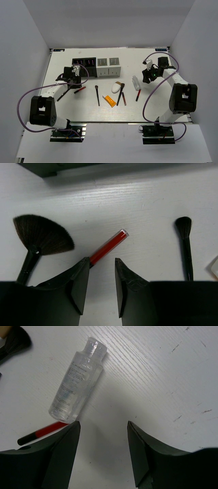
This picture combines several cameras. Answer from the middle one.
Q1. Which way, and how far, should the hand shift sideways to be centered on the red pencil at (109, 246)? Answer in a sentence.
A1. The lateral shift required before the jaws line up with the red pencil at (109, 246) is 1 centimeter to the right.

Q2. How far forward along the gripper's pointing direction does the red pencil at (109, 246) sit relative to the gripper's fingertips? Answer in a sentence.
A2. The red pencil at (109, 246) lies ahead of the gripper tips, along the gripper axis, by 4 centimeters.

